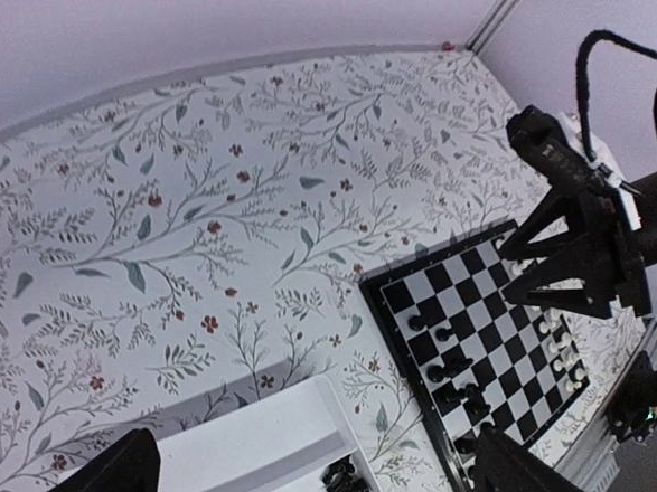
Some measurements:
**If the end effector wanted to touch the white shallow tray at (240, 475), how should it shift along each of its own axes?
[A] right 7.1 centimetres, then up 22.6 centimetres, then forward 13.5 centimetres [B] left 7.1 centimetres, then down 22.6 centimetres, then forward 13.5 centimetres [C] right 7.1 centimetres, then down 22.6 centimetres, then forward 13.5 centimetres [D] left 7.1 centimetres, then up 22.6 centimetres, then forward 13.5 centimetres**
B

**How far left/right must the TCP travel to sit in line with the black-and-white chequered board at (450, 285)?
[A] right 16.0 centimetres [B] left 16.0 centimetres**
A

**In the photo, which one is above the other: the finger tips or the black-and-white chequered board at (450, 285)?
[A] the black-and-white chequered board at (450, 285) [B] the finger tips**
A

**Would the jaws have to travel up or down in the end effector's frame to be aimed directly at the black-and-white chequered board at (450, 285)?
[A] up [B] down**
B

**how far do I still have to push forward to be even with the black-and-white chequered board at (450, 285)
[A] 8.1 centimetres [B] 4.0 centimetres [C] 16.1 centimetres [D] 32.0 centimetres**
D

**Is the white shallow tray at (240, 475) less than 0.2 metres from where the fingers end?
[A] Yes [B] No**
B

